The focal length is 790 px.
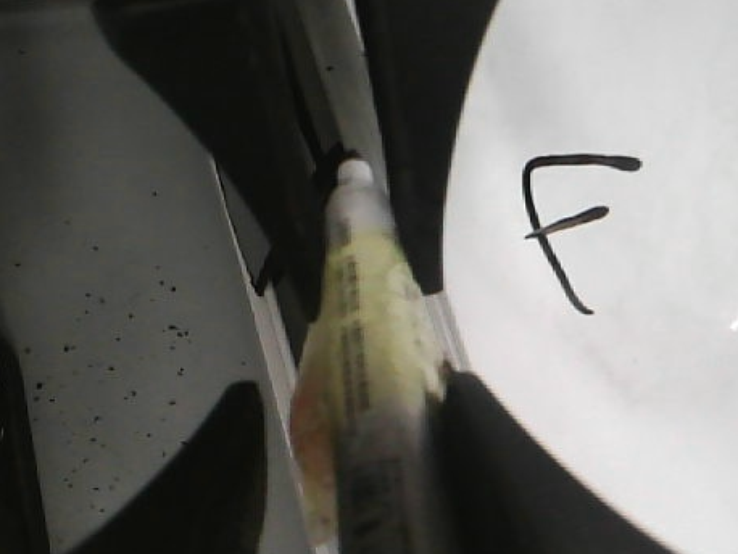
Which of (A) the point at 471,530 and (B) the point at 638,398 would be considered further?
(B) the point at 638,398

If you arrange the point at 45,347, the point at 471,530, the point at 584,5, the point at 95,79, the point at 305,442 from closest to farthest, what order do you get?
the point at 471,530 < the point at 305,442 < the point at 584,5 < the point at 45,347 < the point at 95,79

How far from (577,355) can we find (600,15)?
11.5 centimetres

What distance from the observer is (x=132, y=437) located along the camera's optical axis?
1036mm

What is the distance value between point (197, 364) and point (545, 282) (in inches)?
34.41

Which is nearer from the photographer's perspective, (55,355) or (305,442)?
(305,442)

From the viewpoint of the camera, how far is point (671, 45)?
25.2cm

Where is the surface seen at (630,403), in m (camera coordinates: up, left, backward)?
(-0.040, -0.084, -0.258)

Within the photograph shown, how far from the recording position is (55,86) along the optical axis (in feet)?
3.78

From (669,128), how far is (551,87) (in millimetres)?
42

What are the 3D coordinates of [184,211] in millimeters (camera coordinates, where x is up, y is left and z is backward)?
(95, 270, -1147)

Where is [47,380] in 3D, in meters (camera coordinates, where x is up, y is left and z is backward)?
(-0.132, 0.412, -1.026)

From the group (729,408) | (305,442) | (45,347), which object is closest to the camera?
(305,442)

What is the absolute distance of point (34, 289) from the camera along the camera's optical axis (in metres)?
1.06

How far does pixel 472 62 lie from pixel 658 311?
0.16 meters

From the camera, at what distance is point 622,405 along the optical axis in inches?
10.21

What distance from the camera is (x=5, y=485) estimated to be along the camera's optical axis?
879 millimetres

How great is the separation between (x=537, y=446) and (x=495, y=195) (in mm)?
197

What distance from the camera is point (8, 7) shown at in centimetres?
116.5

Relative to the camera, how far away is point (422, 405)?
10.4cm

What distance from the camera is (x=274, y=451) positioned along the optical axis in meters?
0.10

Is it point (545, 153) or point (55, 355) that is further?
point (55, 355)

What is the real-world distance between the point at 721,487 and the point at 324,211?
165 millimetres
